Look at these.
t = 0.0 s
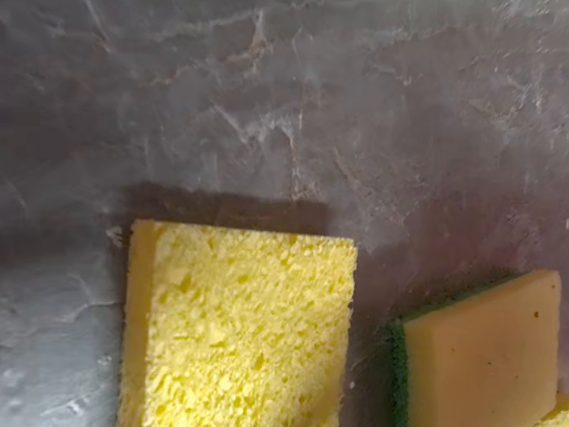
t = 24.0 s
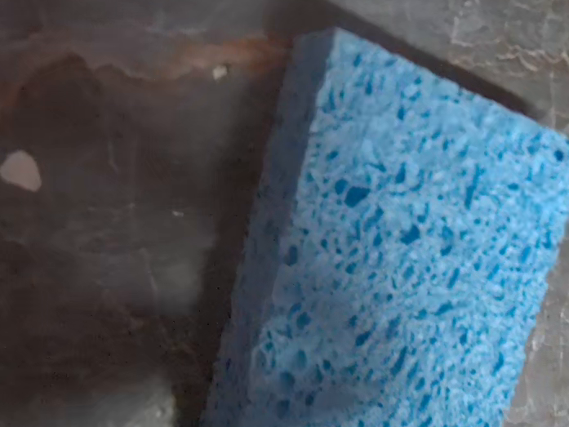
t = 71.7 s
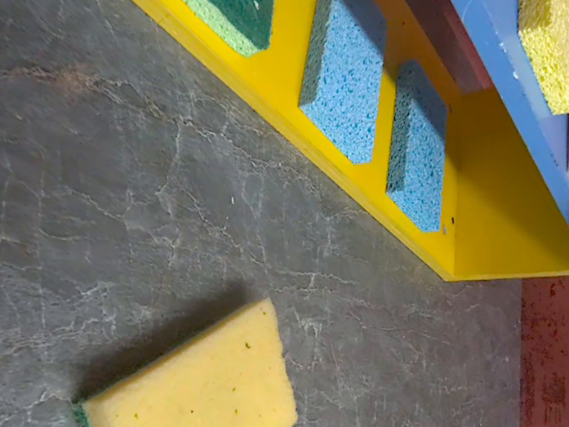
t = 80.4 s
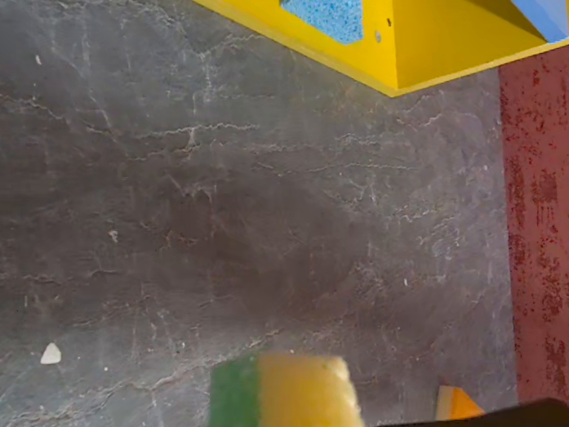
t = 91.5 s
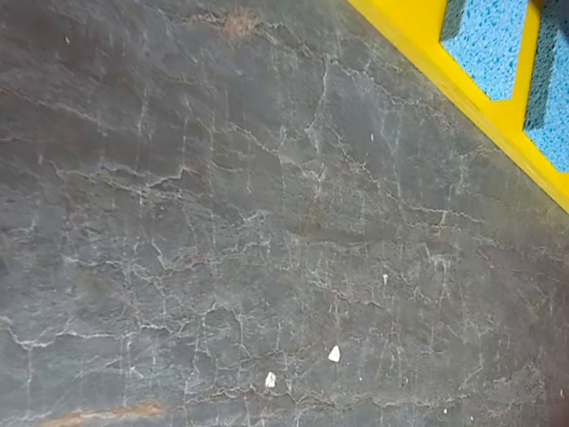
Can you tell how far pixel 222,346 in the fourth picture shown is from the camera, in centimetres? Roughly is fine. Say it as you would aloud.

thirty-one centimetres

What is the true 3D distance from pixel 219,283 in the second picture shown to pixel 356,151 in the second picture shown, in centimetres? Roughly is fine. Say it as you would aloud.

four centimetres

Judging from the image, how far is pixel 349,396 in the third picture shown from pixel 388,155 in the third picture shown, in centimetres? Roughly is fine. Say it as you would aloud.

eighteen centimetres

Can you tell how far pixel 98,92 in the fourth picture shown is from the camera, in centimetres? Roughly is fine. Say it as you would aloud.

twenty-seven centimetres

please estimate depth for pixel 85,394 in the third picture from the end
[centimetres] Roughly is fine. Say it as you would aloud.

twenty-three centimetres

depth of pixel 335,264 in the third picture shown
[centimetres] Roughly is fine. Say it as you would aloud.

forty centimetres

